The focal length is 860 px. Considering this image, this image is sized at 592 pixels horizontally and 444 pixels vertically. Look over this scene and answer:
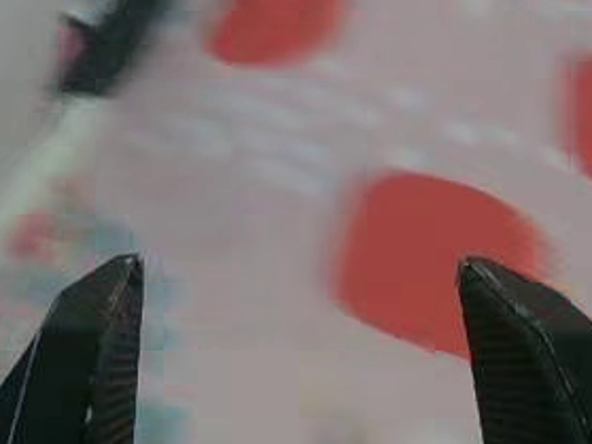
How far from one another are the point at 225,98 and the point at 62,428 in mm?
232

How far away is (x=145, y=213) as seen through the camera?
0.913 feet

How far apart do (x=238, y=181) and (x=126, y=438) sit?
18.2 cm

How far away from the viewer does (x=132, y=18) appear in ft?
1.441

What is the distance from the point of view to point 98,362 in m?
0.085

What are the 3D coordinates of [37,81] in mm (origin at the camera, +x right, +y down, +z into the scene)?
(-144, -77, 469)

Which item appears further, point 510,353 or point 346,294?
point 346,294

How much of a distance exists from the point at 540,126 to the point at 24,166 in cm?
22.2

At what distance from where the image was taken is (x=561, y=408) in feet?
0.274

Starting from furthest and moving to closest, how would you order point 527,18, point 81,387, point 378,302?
point 527,18 → point 378,302 → point 81,387

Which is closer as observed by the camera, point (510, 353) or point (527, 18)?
point (510, 353)

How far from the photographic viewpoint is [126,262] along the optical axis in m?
0.108

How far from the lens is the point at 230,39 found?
12.63 inches

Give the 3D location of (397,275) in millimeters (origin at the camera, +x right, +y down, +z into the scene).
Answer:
(28, 15, 251)

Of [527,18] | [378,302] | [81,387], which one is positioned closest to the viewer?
[81,387]

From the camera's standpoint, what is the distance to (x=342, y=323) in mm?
241

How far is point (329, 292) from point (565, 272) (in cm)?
6.8

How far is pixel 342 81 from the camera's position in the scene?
0.295m

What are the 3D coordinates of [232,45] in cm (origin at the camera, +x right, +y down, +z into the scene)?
(-2.4, -6.5, 31.8)

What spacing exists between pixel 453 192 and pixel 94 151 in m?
0.139

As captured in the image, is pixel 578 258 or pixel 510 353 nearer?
pixel 510 353

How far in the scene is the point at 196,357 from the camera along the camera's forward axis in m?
0.238

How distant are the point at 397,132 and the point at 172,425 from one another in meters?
0.117
